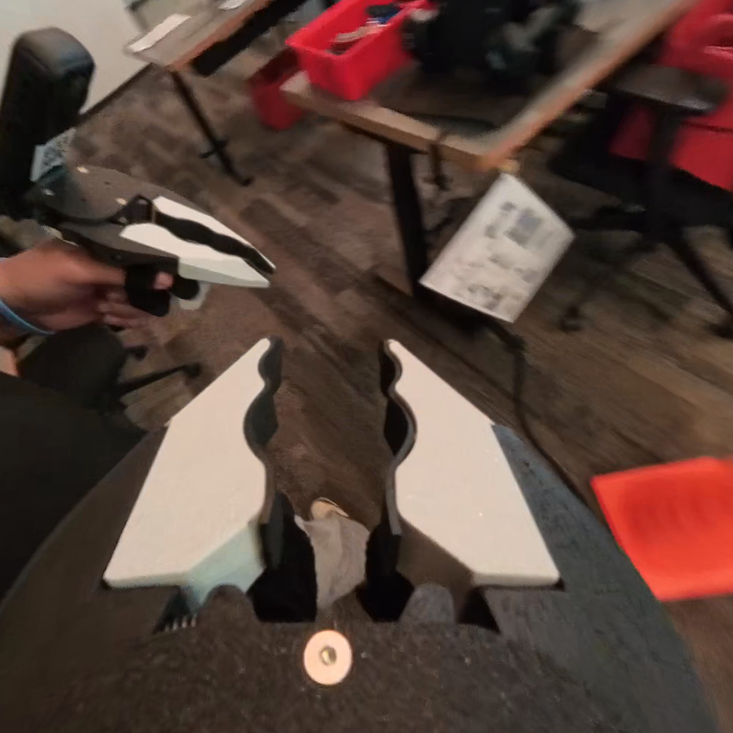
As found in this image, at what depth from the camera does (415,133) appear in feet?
2.85

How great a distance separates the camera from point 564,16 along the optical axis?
76.9 centimetres

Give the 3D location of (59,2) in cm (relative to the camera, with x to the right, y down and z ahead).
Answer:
(-269.5, -316.6, 340.2)

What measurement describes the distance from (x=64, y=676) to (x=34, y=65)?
28.5 centimetres

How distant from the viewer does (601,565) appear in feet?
0.22

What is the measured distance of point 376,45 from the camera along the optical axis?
947 millimetres

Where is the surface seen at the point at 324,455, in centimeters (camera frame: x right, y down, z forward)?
(-15.6, 31.9, 138.4)

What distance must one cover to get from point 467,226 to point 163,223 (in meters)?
0.75

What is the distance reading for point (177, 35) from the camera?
2.03 m

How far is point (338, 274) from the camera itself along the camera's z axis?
1837mm

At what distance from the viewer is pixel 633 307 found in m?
1.39

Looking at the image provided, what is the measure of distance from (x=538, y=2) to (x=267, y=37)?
12.508 ft

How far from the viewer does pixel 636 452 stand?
1.16 metres

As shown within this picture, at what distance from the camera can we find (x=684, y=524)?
2.765ft

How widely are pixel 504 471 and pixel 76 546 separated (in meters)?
0.08

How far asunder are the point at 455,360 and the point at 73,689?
4.758ft

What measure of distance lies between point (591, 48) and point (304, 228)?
1.45 metres

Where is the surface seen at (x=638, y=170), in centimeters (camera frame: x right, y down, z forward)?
(64.5, -46.7, 103.4)
